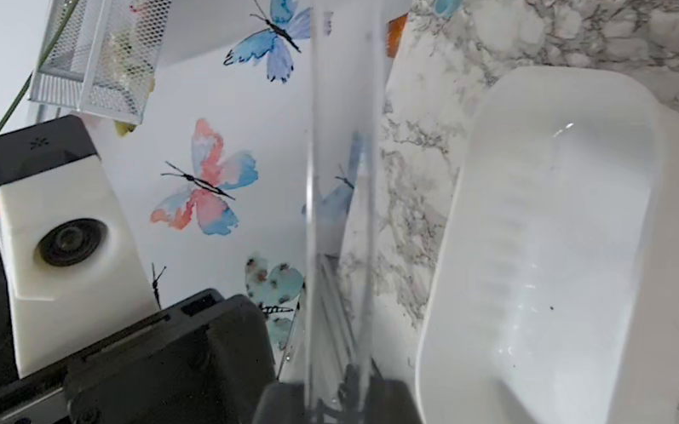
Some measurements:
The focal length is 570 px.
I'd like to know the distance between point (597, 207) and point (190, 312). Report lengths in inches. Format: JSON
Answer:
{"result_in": 11.2}
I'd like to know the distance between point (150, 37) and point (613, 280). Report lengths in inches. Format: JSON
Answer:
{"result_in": 16.5}
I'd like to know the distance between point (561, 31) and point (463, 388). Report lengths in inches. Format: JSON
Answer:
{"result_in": 10.3}
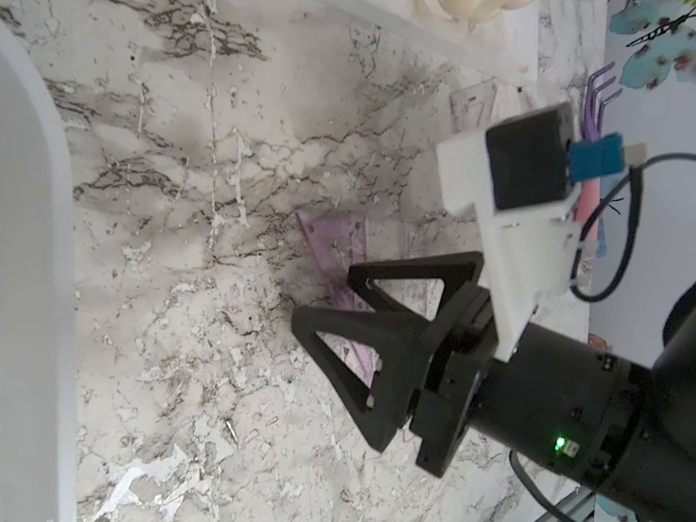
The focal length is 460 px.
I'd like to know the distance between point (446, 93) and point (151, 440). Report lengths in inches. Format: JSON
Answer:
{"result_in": 12.9}
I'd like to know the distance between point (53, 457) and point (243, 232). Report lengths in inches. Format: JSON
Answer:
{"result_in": 5.9}
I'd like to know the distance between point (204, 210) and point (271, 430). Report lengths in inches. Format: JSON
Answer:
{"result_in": 4.9}
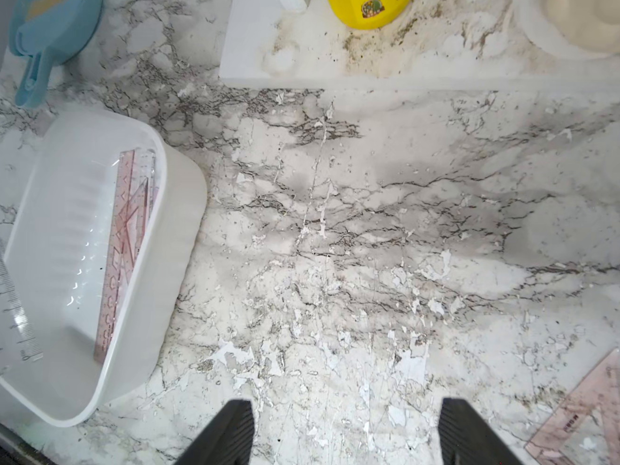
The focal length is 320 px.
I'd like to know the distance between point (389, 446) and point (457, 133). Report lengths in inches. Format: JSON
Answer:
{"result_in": 9.0}
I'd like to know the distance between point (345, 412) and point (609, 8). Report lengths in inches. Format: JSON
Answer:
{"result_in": 11.7}
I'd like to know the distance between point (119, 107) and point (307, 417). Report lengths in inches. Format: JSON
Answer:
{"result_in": 14.8}
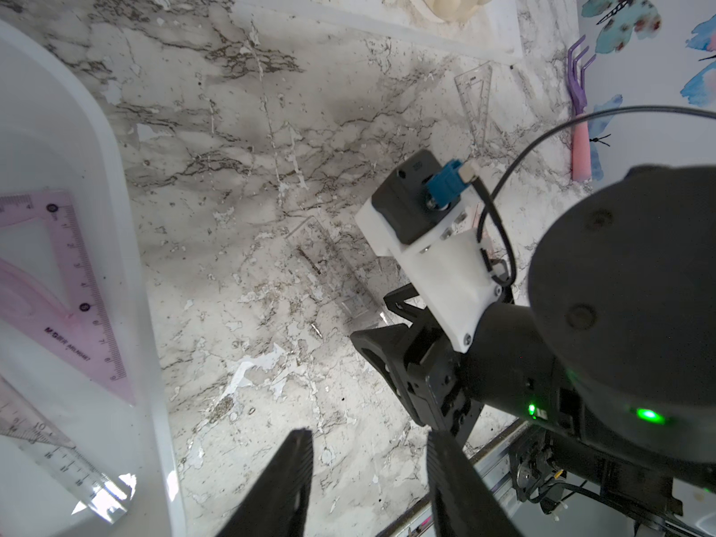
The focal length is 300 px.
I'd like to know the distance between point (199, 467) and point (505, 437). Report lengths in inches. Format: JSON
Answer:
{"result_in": 13.5}
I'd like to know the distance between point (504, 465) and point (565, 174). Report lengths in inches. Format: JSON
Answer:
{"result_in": 16.7}
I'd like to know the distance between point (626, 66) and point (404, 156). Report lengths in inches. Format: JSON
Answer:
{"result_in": 21.0}
